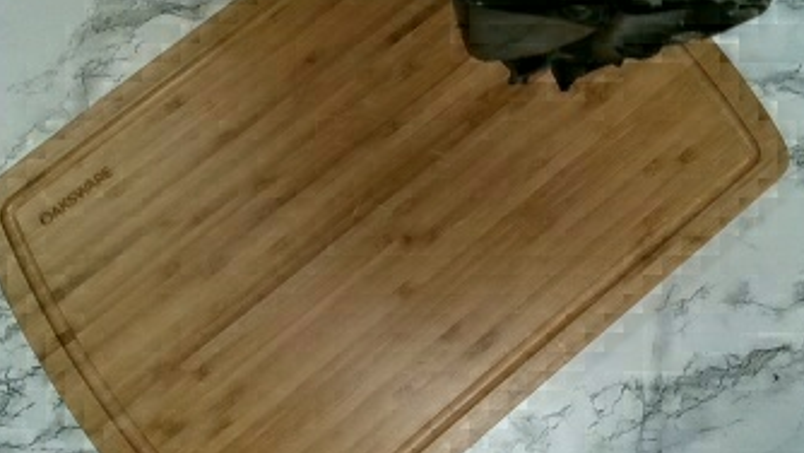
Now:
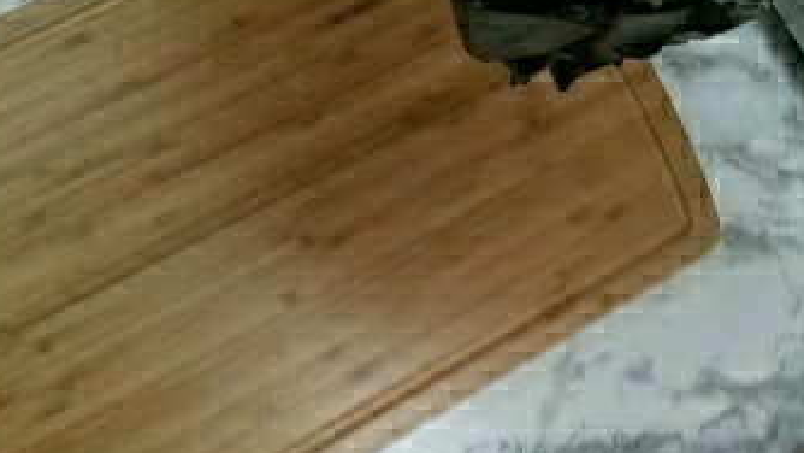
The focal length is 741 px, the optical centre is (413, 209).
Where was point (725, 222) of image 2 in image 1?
[792, 146]
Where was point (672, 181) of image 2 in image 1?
[732, 116]
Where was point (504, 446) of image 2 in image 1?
[625, 386]
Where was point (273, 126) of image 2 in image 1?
[357, 142]
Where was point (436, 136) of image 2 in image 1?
[504, 120]
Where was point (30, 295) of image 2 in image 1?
[181, 331]
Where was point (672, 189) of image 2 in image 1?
[733, 123]
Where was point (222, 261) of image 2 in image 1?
[339, 270]
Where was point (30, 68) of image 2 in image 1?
[139, 137]
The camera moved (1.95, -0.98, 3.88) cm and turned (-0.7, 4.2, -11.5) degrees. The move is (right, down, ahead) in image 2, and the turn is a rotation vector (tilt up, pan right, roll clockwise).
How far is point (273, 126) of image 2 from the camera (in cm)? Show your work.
Match in image 1: (357, 142)
Lens distortion: small
With the camera's turn undone = (357, 142) rotated by (0.7, -4.2, 11.5) degrees = (318, 117)
Shift in x = 318 − 273 = 45 px
Pixels from centre = 318 − 413 = -95 px
Depth = (focal length × move right − pixels from centre × move ahead) / shift = (741 × 1.95 − (-95) × 3.88) / 45 = (1444.95 − (-368.6)) / 45 = 1813.55 / 45 = 40.3 cm
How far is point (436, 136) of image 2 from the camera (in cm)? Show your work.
Match in image 1: (504, 120)
Lens distortion: small
With the camera's turn undone = (504, 120) rotated by (0.7, -4.2, 11.5) degrees = (466, 126)
Shift in x = 466 − 436 = 30 px
Pixels from centre = 466 − 413 = 53 px
Depth = (focal length × move right − pixels from centre × move ahead) / shift = (741 × 1.95 − 53 × 3.88) / 30 = (1444.95 − 205.64) / 30 = 1239.31 / 30 = 41.3 cm
